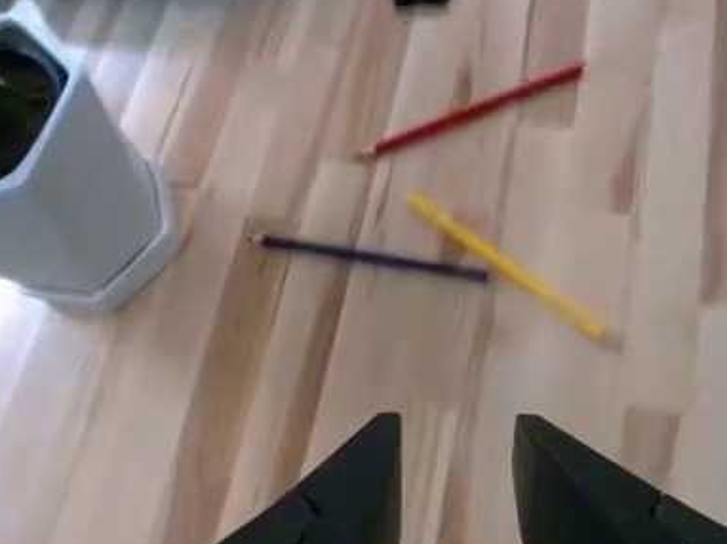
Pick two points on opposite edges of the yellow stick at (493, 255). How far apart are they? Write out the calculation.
Physical size ≈ 17.3 cm
Edge pixels: (409, 195), (617, 345)
Apparent size = √((617 - 409)² + (345 - 195)²) = 256 px
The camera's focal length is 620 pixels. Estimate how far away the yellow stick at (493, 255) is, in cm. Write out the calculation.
Distance from the camera = focal length × physical size / apparent size = 620 × 17.3 / 256 = 41.9 cm
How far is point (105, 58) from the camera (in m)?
0.527
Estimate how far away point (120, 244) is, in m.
0.405
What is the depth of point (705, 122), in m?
0.415
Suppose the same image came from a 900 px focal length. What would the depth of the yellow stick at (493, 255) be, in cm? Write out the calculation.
Distance from the camera = focal length × physical size / apparent size = 900 × 17.3 / 256 = 60.8 cm
